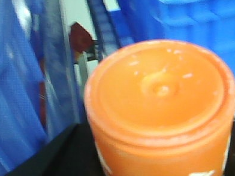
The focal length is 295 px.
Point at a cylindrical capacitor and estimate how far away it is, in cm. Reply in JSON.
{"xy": [161, 100], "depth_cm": 8.6}
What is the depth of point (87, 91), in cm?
9.2
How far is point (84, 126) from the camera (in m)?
0.108
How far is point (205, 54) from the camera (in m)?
0.100
